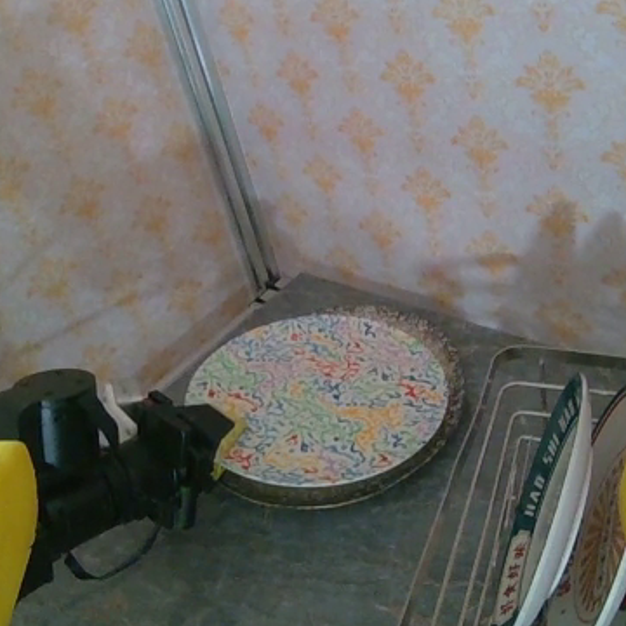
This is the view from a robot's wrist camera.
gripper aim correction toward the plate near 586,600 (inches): right by 6 and down by 11
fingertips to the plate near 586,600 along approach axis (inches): 7
